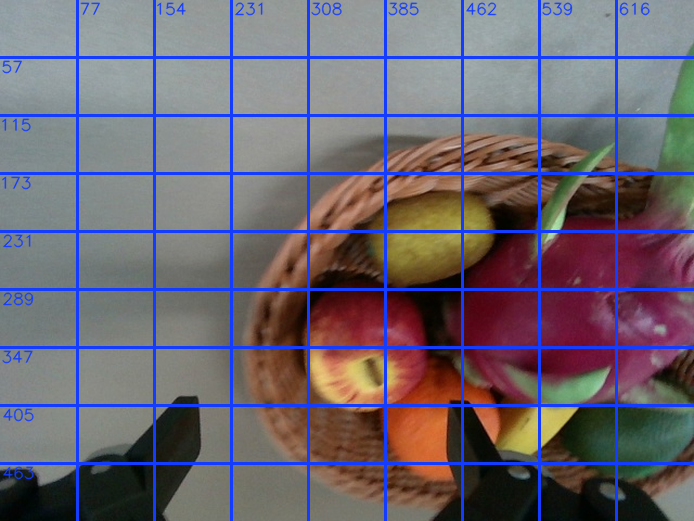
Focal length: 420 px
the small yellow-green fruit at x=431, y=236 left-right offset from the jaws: 5.0 cm to the right.
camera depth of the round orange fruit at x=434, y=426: 24.2 cm.
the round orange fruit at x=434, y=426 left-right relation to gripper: Right.
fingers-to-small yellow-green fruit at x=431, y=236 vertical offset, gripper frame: 7.3 cm up.
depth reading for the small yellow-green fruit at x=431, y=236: 20.6 cm.
